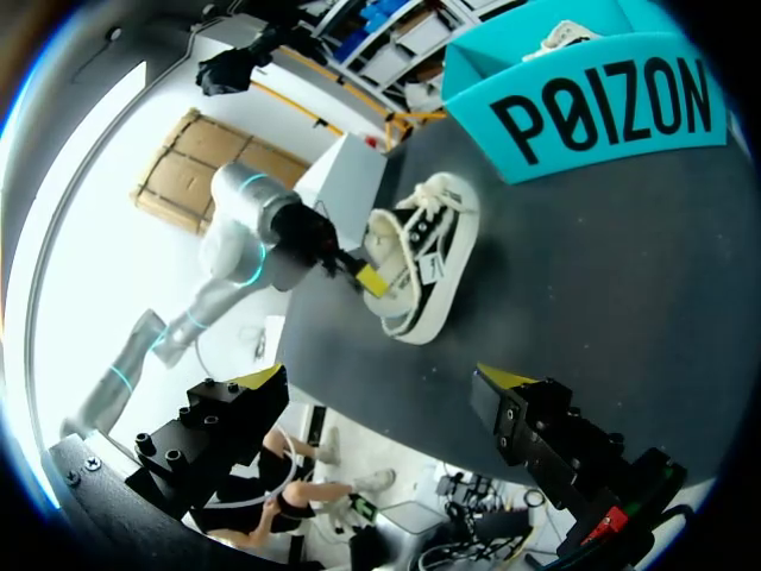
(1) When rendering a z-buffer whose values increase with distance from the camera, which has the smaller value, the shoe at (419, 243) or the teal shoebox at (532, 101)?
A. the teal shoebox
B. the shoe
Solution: A
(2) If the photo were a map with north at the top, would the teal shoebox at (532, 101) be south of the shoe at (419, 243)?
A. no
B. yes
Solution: A
